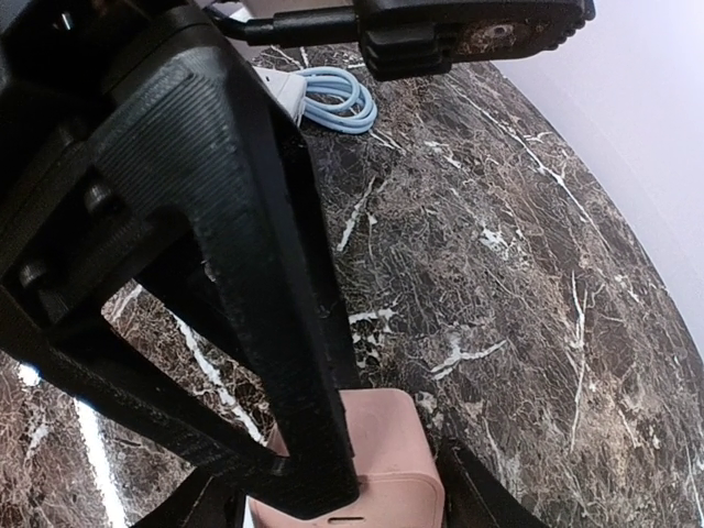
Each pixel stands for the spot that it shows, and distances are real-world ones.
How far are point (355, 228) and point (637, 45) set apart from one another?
1.436ft

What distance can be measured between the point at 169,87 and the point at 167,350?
0.21 meters

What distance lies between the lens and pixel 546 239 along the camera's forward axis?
1.087ft

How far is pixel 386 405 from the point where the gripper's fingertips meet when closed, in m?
0.02

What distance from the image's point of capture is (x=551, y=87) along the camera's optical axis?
458mm

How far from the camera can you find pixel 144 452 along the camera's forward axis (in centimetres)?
18.0

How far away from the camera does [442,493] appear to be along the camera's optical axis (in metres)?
0.07

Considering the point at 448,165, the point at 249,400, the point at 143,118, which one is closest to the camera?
the point at 143,118

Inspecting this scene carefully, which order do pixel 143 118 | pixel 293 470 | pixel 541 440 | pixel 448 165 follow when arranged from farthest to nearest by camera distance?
1. pixel 448 165
2. pixel 541 440
3. pixel 293 470
4. pixel 143 118

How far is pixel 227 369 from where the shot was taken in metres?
0.22

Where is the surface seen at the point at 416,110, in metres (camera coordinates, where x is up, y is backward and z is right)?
(0.170, -0.387, 0.082)

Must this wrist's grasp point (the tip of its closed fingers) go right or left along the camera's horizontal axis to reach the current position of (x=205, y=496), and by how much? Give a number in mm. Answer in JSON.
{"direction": "left", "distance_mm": 28}

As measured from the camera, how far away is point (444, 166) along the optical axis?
34.9cm

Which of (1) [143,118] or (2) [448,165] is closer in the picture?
(1) [143,118]

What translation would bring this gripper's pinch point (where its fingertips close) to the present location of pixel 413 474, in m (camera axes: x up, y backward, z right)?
(0.009, 0.025, 0.014)

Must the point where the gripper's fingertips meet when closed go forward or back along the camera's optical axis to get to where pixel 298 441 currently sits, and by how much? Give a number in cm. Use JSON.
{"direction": "back", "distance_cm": 3.6}

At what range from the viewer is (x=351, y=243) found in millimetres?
281

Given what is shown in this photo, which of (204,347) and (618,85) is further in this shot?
(618,85)

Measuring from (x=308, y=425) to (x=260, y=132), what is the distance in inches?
1.74

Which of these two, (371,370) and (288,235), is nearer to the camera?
(288,235)

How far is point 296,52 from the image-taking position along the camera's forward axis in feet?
1.33

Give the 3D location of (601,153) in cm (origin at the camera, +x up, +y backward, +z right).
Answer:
(15.4, -42.1, 35.9)

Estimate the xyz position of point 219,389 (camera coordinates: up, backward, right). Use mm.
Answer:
(-75, -210, -73)

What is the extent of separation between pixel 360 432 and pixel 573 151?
508 mm

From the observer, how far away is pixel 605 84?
14.93 inches

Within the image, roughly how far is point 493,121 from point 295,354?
452 millimetres

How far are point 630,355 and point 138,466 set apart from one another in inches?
16.38
